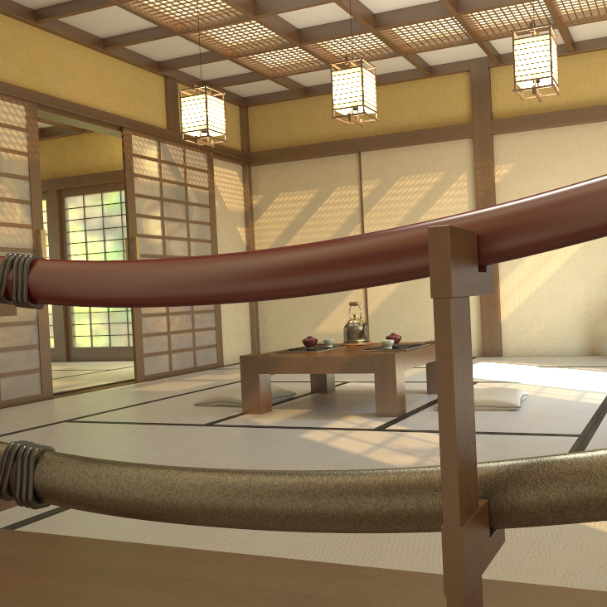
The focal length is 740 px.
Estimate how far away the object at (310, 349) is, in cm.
474.1
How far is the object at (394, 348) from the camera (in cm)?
456.2
